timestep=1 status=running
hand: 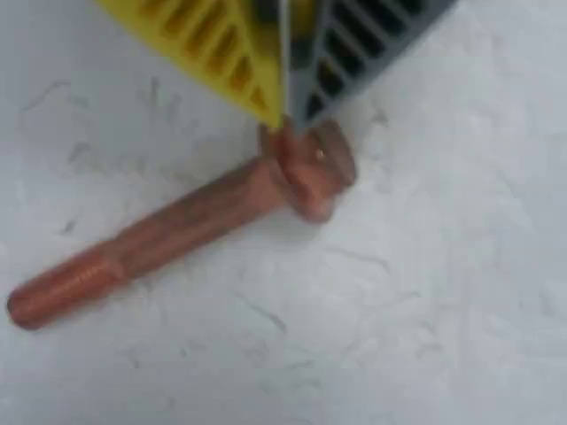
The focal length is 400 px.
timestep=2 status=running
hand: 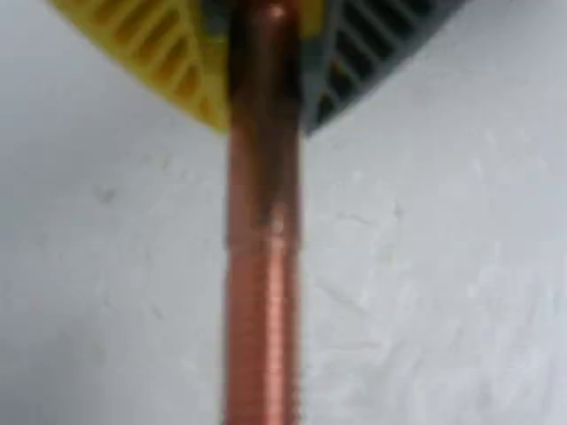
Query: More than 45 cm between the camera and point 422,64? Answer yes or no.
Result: no
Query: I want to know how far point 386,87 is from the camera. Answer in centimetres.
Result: approx. 18.6 cm
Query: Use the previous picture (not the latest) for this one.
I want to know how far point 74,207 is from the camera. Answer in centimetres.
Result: approx. 14.4 cm
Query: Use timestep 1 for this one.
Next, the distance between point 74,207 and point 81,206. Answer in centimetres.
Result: approx. 0.2 cm
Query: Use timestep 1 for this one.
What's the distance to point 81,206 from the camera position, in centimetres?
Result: approx. 14.4 cm
